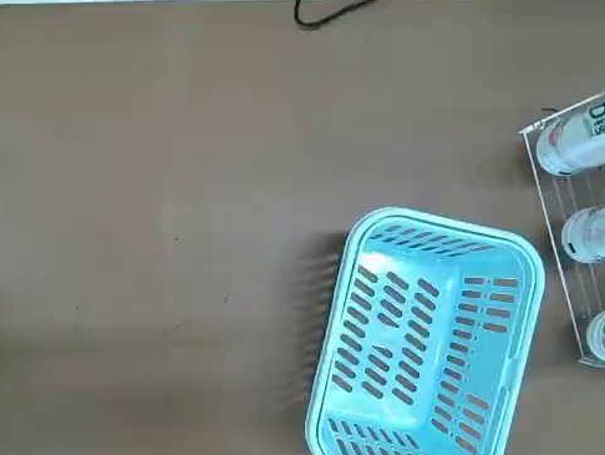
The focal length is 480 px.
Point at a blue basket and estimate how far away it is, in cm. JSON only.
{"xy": [436, 299], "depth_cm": 62.0}
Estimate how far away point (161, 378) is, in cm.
62.1
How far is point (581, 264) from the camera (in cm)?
61.8
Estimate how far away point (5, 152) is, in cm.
60.4
